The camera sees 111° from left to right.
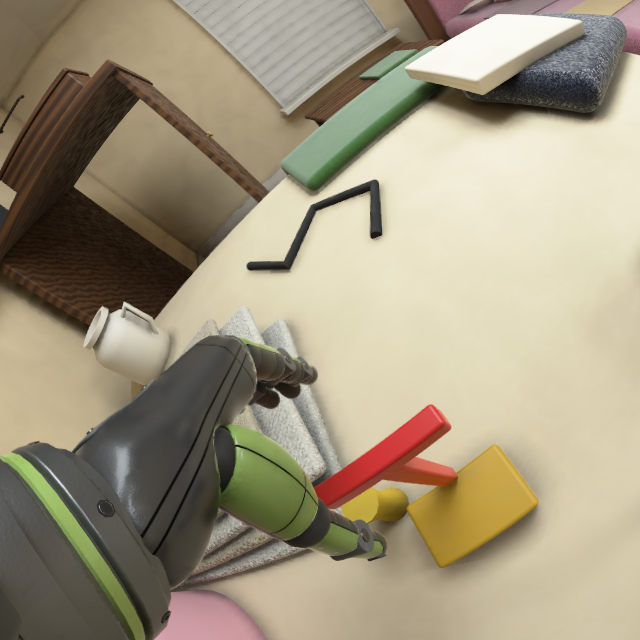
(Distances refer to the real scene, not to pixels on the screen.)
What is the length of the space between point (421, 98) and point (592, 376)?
91.5 cm

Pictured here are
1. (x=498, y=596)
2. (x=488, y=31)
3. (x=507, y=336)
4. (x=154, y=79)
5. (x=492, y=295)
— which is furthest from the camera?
(x=154, y=79)

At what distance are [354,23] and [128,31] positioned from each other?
200.5 centimetres

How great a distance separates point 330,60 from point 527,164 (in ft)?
9.135

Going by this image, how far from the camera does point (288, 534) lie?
0.097m

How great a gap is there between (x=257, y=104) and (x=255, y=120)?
0.510 feet

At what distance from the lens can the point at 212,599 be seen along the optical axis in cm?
42.9

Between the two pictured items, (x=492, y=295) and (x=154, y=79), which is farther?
(x=154, y=79)

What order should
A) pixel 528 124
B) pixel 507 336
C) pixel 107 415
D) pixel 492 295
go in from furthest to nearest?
pixel 107 415 → pixel 528 124 → pixel 492 295 → pixel 507 336

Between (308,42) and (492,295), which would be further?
(308,42)

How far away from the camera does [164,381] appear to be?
3.88 inches

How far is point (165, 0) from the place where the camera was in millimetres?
1568

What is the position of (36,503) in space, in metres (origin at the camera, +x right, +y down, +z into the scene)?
(-0.052, 0.033, 0.037)

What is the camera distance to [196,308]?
41.73 inches

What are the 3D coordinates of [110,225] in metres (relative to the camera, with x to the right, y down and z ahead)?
(-1.371, -0.619, 1.791)

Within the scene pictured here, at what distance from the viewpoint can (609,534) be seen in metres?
0.210

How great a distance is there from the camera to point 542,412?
1.110 ft

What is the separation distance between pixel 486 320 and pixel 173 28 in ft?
10.251

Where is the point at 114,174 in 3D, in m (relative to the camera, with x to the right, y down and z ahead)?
(-1.857, -1.315, 2.368)

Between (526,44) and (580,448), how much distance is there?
0.839m

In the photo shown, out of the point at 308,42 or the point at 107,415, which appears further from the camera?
the point at 308,42

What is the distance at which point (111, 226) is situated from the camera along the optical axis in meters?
1.795

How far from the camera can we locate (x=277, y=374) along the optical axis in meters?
0.171
